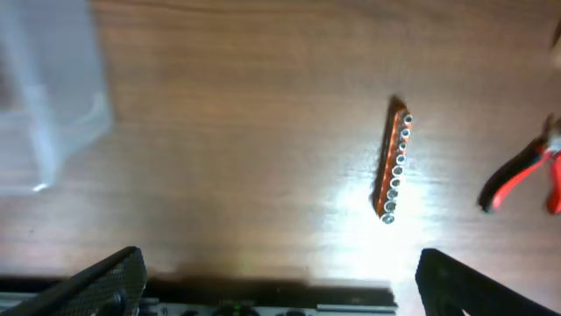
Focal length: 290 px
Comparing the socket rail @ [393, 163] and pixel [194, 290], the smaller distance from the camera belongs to the socket rail @ [393, 163].
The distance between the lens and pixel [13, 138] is eleven inches.
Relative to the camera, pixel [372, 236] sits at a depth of thirteen inches.
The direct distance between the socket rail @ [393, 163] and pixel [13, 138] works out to fifteen inches.
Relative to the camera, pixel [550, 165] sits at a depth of eleven inches.
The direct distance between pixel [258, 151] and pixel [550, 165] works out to twelve inches.
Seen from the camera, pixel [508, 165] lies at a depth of eleven inches.
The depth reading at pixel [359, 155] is eleven inches.
